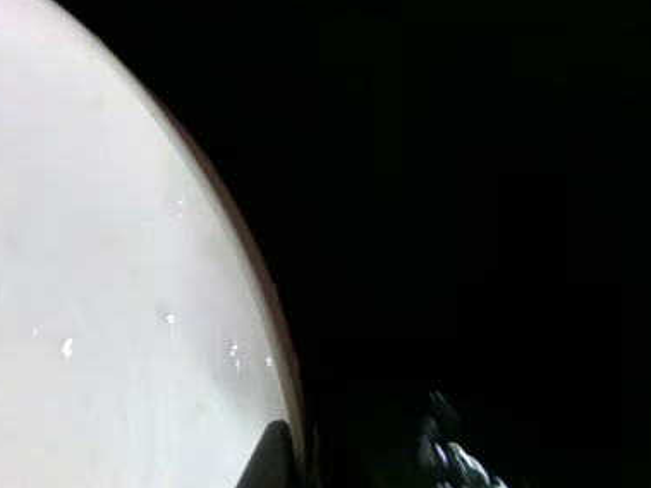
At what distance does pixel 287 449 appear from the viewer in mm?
81

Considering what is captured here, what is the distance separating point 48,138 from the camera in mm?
111

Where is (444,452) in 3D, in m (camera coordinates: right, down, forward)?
(0.022, 0.039, 0.105)

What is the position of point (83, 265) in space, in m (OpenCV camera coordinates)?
(-0.051, 0.005, 0.113)

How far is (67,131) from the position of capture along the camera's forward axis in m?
0.11

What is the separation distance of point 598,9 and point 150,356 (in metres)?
0.10

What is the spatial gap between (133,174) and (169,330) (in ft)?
0.11

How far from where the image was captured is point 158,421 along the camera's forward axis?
0.378ft

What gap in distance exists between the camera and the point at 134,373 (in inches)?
4.54

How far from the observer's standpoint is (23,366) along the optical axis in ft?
0.40

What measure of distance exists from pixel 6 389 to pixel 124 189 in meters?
0.06

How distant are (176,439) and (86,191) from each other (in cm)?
5.5

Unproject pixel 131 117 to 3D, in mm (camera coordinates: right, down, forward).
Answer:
(-39, -25, 109)

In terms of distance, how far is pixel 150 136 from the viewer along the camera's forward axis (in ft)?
0.36

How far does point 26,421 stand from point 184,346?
1.92 inches

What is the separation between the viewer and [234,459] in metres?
0.11

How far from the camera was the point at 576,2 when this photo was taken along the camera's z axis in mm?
93
